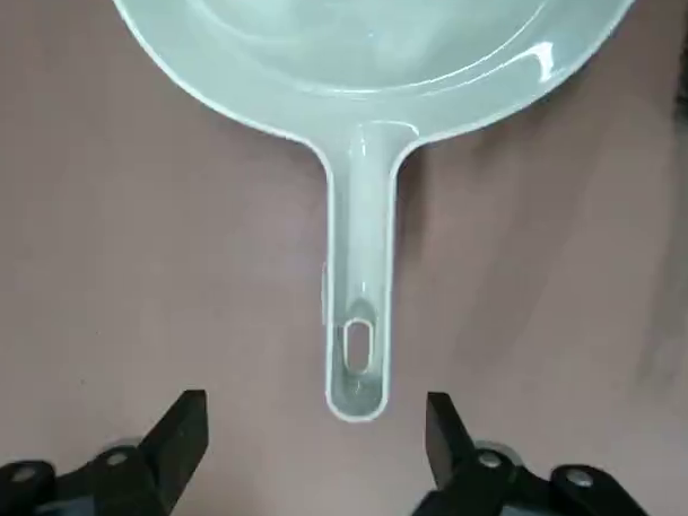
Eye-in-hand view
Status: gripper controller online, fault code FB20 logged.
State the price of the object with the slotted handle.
Can't tell from the photo.
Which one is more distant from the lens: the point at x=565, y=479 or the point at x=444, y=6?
The point at x=444, y=6
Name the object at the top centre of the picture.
It is a glossy, pale green, round pan-like object with a handle.
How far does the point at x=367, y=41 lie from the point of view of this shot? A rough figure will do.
0.21 m
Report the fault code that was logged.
FB20
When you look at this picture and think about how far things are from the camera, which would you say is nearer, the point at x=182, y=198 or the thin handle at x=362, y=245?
The thin handle at x=362, y=245
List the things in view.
A pale green pan-like object, black gripper fingers, a brownish-pink surface.
